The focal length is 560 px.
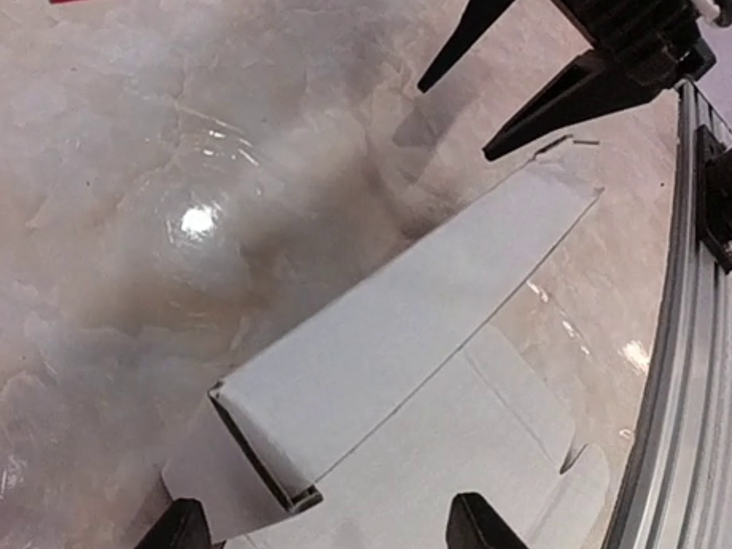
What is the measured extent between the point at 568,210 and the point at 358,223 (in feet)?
0.292

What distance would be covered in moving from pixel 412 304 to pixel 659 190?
14.26 inches

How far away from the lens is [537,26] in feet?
1.354

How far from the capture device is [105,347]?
15.9 cm

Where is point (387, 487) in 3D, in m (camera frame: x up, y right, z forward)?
(-0.074, 0.008, 0.186)

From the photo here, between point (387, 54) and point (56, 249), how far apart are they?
20.4 cm

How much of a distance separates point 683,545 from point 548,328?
0.502 feet

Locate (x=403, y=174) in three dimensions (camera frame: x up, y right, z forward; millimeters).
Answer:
(46, 17, 256)

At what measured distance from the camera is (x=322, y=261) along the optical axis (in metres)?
0.214

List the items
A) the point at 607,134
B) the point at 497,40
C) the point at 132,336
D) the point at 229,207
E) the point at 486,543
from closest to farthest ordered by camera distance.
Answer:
the point at 486,543 < the point at 132,336 < the point at 229,207 < the point at 497,40 < the point at 607,134

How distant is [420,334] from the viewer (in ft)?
0.397

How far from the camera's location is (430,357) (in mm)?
119

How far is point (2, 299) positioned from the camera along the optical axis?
0.147 m

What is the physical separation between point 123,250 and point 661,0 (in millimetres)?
175

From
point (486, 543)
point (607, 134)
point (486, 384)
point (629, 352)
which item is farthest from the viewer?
point (607, 134)

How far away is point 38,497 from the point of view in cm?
13.1

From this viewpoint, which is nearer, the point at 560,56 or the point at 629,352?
the point at 629,352

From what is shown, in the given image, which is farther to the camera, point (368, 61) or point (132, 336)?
point (368, 61)

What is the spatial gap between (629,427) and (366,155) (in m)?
0.194

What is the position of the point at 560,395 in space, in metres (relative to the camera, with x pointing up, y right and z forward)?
(-0.057, 0.092, 0.251)

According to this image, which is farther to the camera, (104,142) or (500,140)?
(500,140)

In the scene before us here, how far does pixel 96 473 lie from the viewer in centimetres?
14.3

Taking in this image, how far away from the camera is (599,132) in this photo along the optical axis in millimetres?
383
